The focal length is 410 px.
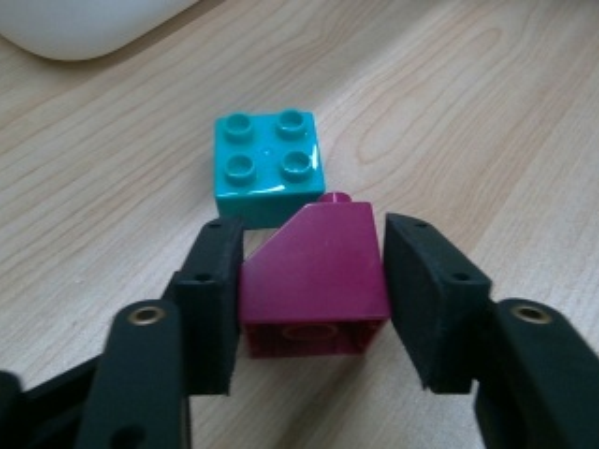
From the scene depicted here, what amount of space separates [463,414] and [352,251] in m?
0.057

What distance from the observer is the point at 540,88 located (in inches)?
6.62

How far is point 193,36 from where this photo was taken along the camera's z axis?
179 mm

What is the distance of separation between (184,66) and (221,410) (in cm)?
13.5

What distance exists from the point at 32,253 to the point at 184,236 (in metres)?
0.047

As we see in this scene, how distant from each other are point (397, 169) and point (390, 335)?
59 mm

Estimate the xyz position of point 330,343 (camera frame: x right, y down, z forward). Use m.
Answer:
(0.008, 0.031, 0.108)

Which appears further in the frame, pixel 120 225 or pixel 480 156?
pixel 480 156

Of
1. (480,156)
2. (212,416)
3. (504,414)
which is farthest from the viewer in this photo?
(480,156)

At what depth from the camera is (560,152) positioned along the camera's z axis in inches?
5.95

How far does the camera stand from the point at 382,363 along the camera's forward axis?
0.360 ft

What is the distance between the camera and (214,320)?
0.068 m

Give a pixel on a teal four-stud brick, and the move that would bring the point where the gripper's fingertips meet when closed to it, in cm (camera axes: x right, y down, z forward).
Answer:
[268, 163], offset (-1.2, -2.5, 0.4)

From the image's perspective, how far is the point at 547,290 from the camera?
0.123 meters

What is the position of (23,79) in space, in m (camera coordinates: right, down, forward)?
(-0.115, -0.060, 0.161)

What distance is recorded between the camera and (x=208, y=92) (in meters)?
0.161

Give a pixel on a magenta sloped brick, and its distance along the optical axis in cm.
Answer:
(313, 281), 7.8 cm

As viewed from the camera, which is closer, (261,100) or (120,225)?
(120,225)

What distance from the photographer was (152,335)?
6.0 cm
